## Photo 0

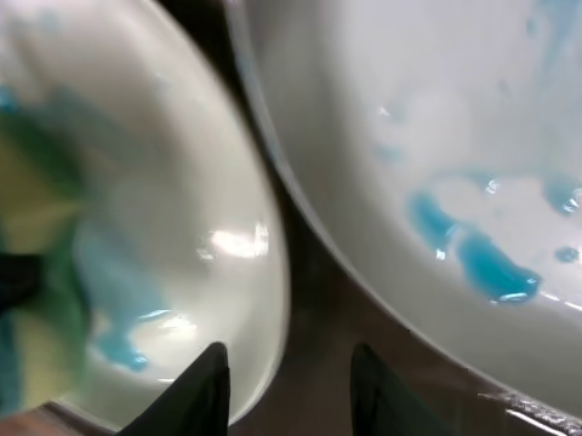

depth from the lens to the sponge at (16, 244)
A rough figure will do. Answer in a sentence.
The sponge at (16, 244) sits 5 inches from the camera.

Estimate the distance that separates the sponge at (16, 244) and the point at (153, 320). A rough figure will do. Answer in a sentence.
A straight line from the sponge at (16, 244) to the point at (153, 320) would be 2 inches long.

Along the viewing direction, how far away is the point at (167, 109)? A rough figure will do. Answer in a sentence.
The camera is separated from the point at (167, 109) by 5 inches.

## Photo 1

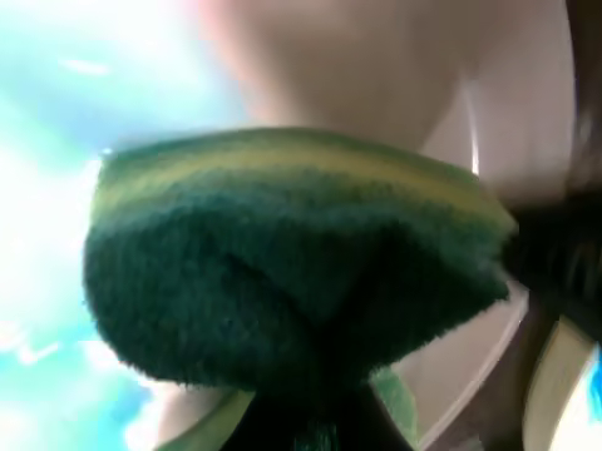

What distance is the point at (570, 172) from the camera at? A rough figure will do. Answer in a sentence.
Along the camera's viewing axis, the point at (570, 172) is 5 inches out.

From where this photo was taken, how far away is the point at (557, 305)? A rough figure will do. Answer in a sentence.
From the viewpoint of this photo, the point at (557, 305) is 4 inches away.

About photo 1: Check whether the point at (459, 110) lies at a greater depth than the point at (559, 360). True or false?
False.

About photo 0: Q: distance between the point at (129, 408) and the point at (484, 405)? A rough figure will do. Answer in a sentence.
The point at (484, 405) lies at a distance from the point at (129, 408) of about 6 inches.

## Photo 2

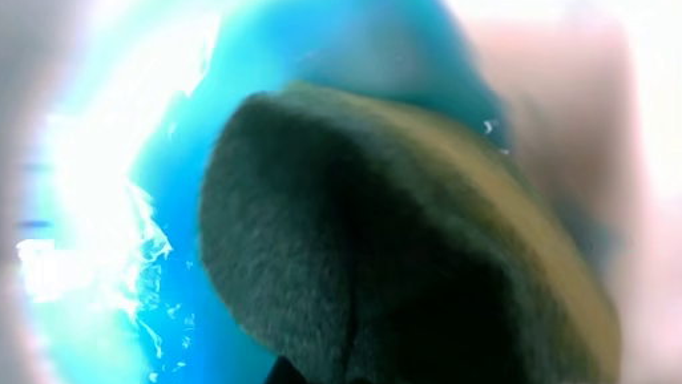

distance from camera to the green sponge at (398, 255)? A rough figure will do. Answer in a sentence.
Looking through the camera, the green sponge at (398, 255) is about 4 inches away.

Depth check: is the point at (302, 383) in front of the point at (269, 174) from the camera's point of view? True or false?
True.

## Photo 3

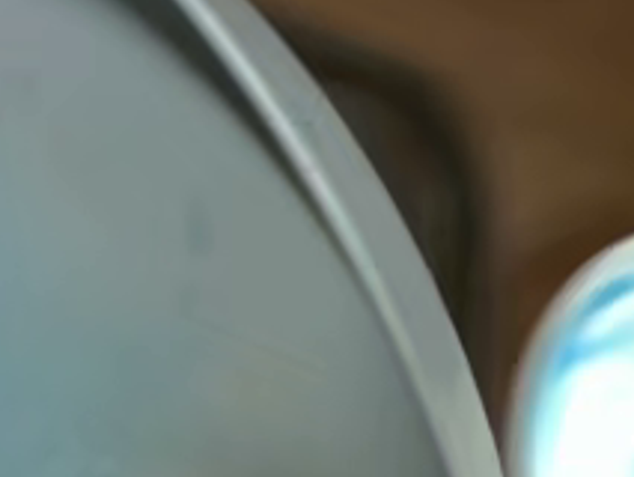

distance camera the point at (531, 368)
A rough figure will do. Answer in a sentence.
The depth at the point at (531, 368) is 13 inches.

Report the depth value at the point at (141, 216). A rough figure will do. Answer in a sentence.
From where the picture was taken, the point at (141, 216) is about 5 inches away.

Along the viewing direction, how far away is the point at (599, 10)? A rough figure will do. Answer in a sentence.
Along the camera's viewing axis, the point at (599, 10) is 15 inches out.

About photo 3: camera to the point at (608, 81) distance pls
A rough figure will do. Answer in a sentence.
The camera sees the point at (608, 81) at a depth of 14 inches.

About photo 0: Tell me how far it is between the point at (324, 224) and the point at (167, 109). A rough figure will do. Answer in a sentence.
The estimated distance from the point at (167, 109) to the point at (324, 224) is 2 inches.

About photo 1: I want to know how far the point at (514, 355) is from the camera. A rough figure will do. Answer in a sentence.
The z-distance from the camera to the point at (514, 355) is 6 inches.

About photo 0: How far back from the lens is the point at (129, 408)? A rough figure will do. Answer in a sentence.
The z-distance from the camera to the point at (129, 408) is 7 inches.

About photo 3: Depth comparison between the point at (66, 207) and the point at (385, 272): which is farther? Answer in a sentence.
Comparing how far the point at (66, 207) and the point at (385, 272) are from the camera, the farther is the point at (66, 207).

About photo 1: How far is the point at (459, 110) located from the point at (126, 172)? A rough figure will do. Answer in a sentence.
Measured point to point, the point at (459, 110) and the point at (126, 172) are 3 inches apart.

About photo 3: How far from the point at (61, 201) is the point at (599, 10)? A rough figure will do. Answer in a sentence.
Between the point at (599, 10) and the point at (61, 201), the distance is 12 inches.

